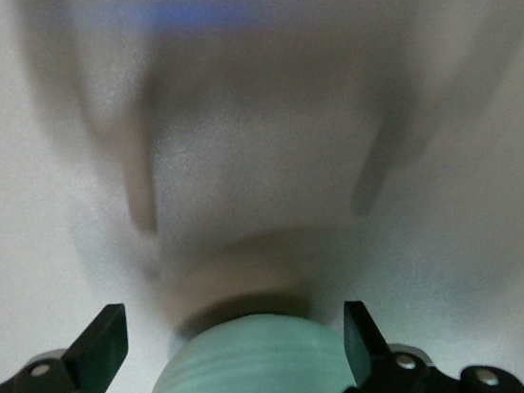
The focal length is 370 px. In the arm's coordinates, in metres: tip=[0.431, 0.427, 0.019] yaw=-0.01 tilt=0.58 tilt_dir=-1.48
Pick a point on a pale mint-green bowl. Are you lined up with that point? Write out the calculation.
Pale mint-green bowl: pixel (253, 357)
Spot straight below the gripper: (235, 265)
Gap right in the picture ~ 0.006 m
Gap up in the picture ~ -0.018 m
Picture right, in the arm's axes = (cos(yaw), sin(yaw)) = (cos(-0.01), sin(-0.01)) = (1.000, -0.010)
Picture up, in the arm's axes = (-sin(yaw), cos(yaw)) = (0.010, 1.000)
Move = gap right * picture right + gap up * picture up = 0.006 * (1.000, -0.010) + (-0.018) * (0.010, 1.000) = (0.006, -0.018) m
New position = tip + move = (0.431, 0.427) + (0.006, -0.018) = (0.437, 0.409) m
Length of the move = sqrt(0.006**2 + (-0.018)**2) = 0.019 m
Lined up (within 0.02 m)? 0.019 < 0.02, so yes
